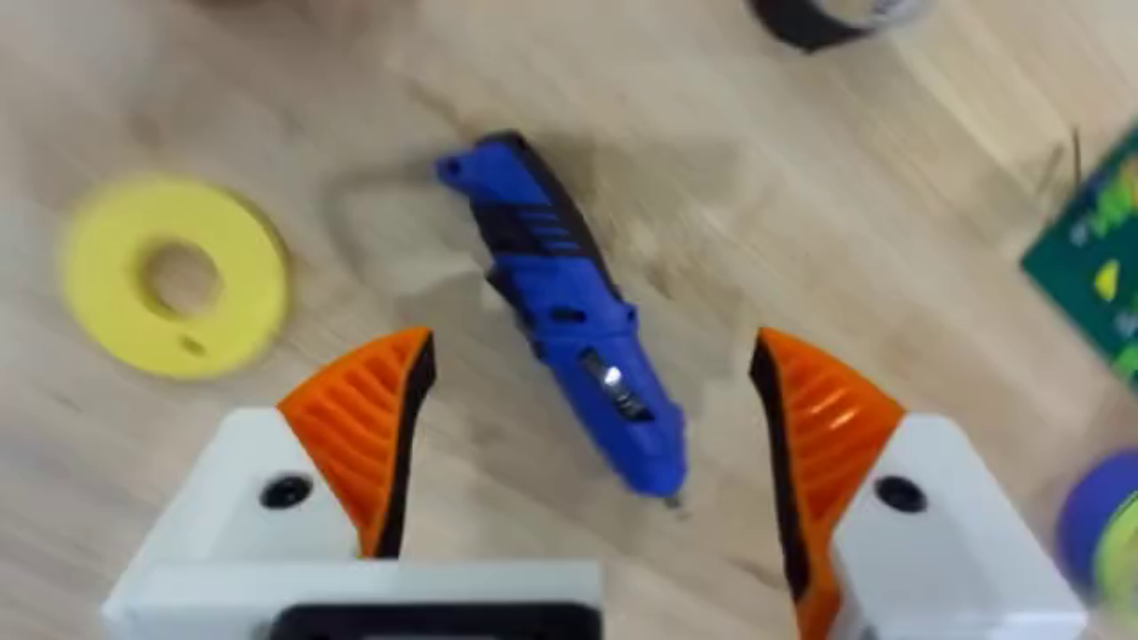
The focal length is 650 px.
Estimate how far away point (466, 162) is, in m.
0.284
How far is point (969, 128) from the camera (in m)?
0.374
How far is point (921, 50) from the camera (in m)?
0.356
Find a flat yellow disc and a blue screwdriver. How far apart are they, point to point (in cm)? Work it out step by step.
Flat yellow disc: pixel (175, 276), depth ~ 30.0 cm
Blue screwdriver: pixel (569, 320), depth ~ 30.9 cm
Difference in the image plane ~ 18.3 cm
Depth difference = 30.9 - 30.0 = 0.9 cm
Total distance = sqrt(difference in the image plane**2 + depth difference**2) = sqrt(18.3**2 + 0.9**2) = 18.3 cm
